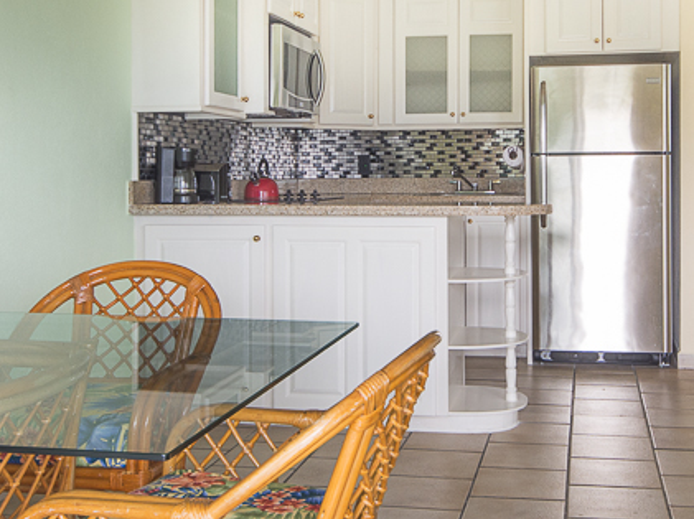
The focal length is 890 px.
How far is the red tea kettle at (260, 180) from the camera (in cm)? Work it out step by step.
Edges: (262, 155), (262, 203)
True size ≈ 23.0 cm
Apparent size = 203 − 155 = 48 px
Depth = focal length × true size / apparent size = 890 × 23.0 / 48 = 426.5 cm
